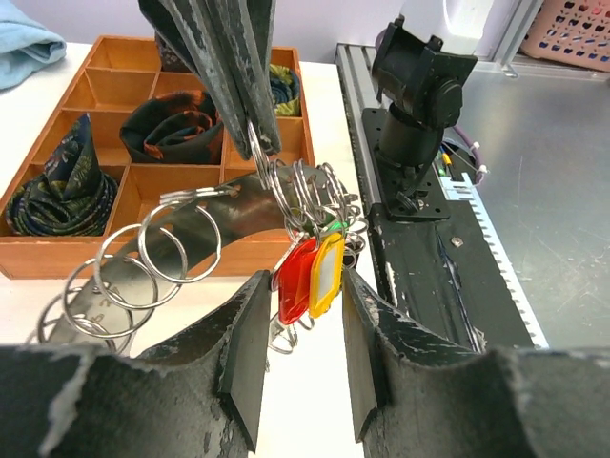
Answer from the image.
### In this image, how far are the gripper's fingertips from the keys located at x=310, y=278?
Close to 0.5 centimeters.

